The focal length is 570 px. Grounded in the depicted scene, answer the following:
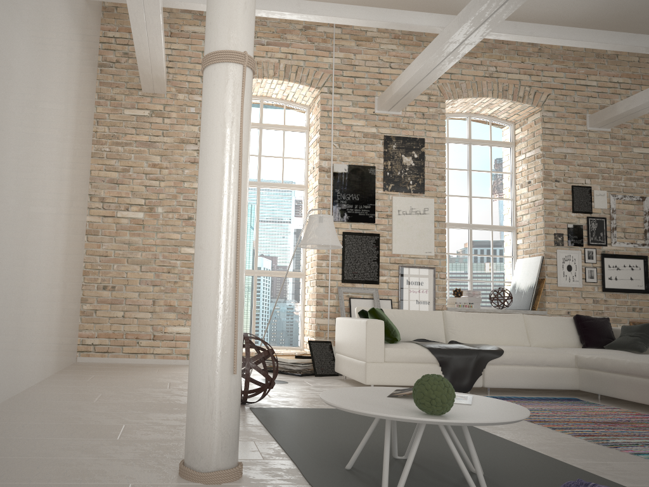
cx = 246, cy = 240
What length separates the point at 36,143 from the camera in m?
4.61

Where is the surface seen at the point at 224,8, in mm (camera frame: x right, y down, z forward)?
(-105, -1083, 2638)

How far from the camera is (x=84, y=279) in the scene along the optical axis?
23.2 feet

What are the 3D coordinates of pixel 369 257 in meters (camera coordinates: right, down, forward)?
(1.63, 0.22, 7.50)

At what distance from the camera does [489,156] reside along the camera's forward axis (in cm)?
865

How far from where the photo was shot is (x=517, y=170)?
8.57 meters

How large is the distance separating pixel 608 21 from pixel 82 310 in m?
7.96

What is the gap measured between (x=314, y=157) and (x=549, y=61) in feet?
12.2

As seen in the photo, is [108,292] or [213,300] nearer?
[213,300]

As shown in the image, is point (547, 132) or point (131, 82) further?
point (547, 132)

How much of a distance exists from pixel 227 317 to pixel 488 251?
705 centimetres

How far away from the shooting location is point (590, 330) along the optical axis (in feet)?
20.3

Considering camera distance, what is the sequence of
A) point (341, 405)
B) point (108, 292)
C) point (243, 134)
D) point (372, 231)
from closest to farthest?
1. point (341, 405)
2. point (243, 134)
3. point (108, 292)
4. point (372, 231)

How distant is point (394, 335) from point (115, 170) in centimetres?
404

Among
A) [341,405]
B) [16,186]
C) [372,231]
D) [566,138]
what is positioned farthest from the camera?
[566,138]

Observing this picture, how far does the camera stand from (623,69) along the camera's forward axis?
8.30 metres

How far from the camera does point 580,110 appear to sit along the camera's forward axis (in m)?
8.14

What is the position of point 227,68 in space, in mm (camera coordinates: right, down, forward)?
(-86, -793, 2601)

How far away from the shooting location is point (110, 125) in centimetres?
732

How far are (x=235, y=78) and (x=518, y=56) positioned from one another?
707 centimetres

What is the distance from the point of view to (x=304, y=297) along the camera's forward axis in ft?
26.3

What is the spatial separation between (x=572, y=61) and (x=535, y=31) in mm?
1924

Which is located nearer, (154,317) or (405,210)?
(154,317)
